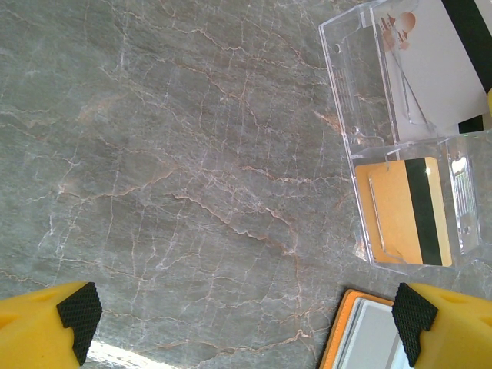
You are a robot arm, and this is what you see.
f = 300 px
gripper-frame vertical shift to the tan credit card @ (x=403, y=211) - 4 centimeters down
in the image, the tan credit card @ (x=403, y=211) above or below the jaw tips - above
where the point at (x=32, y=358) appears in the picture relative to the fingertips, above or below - below
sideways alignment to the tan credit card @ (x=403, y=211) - 12 centimeters right
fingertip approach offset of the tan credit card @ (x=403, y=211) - 13 centimeters
